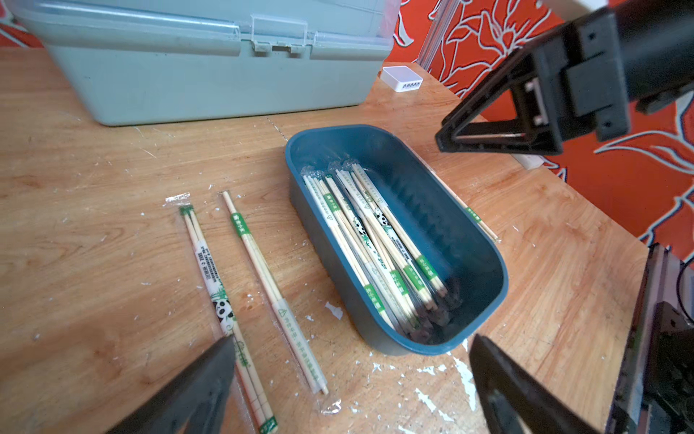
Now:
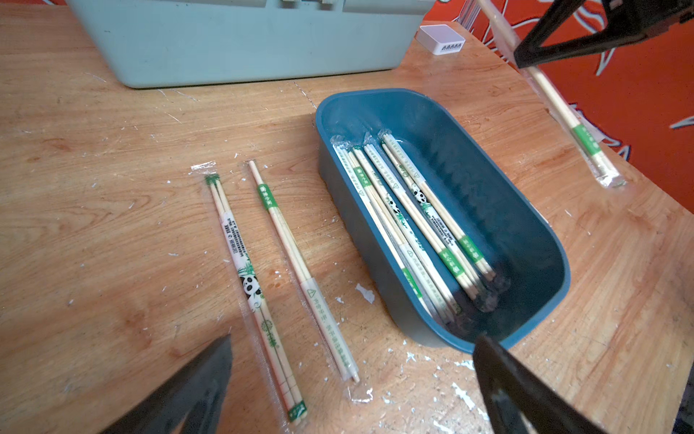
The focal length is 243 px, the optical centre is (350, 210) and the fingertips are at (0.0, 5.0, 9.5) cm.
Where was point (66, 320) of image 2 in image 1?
[32, 355]
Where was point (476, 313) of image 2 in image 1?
[434, 322]
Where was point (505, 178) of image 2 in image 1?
[455, 200]
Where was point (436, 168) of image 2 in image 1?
[398, 193]
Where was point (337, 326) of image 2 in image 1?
[307, 343]
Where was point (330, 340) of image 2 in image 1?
[300, 356]
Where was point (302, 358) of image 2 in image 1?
[273, 376]
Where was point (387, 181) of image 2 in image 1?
[354, 205]
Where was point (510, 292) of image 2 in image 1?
[463, 301]
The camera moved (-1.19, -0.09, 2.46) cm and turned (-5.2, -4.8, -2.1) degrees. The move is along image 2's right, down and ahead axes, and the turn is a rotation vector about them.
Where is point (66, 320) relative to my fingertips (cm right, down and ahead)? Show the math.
In image 1: (32, 355)
Lens distortion: small
Without the rotation = (32, 355) rotated by (5.2, 4.8, 2.1) degrees = (90, 305)
Shift in x = 90 - 66 = 24 px
Pixels from centre = 90 - 350 = -260 px
Depth = (focal length * move right - pixels from centre * move ahead) / shift = (243 * (-1.19) - (-260) * 2.46) / 24 = (-289.17 - (-639.6)) / 24 = 350.43 / 24 = 14.6 cm
Right of the camera: about -17.1 cm
Down from the camera: about 6.2 cm
Offset = (right, down, depth) - fingertips = (-17.1, 6.2, 14.6) - (0.0, 5.0, 9.5) = (-17.1, 1.2, 5.1) cm
Would the fingertips close on that exact spot? no
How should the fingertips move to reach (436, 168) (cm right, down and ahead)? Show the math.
In image 1: (398, 193)
Lens distortion: small
Without the rotation = (398, 193) rotated by (5.2, 4.8, 2.1) degrees = (421, 172)
Shift in x = 421 - 436 = -15 px
Pixels from centre = 421 - 350 = 71 px
Depth = (focal length * move right - pixels from centre * move ahead) / shift = (243 * (-1.19) - 71 * 2.46) / (-15) = (-289.17 - 174.66) / (-15) = -463.83 / (-15) = 30.9 cm
Right of the camera: about 11.0 cm
Down from the camera: about -5.0 cm
Offset = (right, down, depth) - fingertips = (11.0, -5.0, 30.9) - (0.0, 5.0, 9.5) = (11.0, -10.0, 21.4) cm
Would the fingertips close on that exact spot? no
